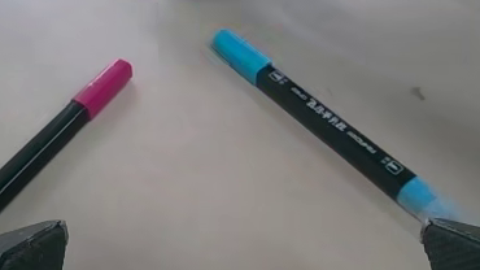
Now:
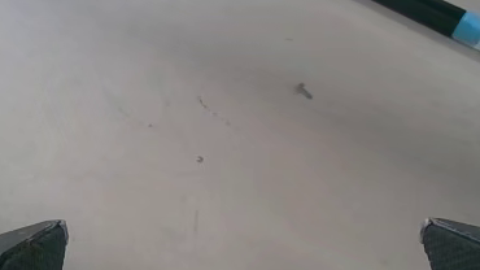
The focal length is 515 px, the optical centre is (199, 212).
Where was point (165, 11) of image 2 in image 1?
[314, 20]
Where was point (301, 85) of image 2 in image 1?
[416, 88]
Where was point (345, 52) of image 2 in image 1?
[461, 68]
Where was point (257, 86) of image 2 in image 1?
[377, 85]
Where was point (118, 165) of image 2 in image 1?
[257, 127]
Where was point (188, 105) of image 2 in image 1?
[318, 92]
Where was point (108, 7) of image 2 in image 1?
[269, 12]
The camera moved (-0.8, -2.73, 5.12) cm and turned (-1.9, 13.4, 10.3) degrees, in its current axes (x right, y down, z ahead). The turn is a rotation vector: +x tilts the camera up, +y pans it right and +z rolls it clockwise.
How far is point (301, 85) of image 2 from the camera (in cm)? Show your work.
Match in image 1: (416, 88)
Lens distortion: small
Corrected for the turn = (416, 88) rotated by (1.9, -13.4, -10.3) degrees = (261, 53)
Shift in x = 261 - 301 = -40 px
Pixels from centre = 261 - 199 = 62 px
Depth = (focal length * move right - pixels from centre * move ahead) / shift = (515 * (-0.8) - 62 * 5.12) / (-40) = (-412 - 317.44) / (-40) = -729.44 / (-40) = 18.2 cm
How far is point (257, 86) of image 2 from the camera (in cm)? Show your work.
Match in image 1: (377, 85)
Lens distortion: small
Corrected for the turn = (377, 85) rotated by (1.9, -13.4, -10.3) degrees = (226, 55)
Shift in x = 226 - 257 = -31 px
Pixels from centre = 226 - 199 = 27 px
Depth = (focal length * move right - pixels from centre * move ahead) / shift = (515 * (-0.8) - 27 * 5.12) / (-31) = (-412 - 138.24) / (-31) = -550.24 / (-31) = 17.7 cm
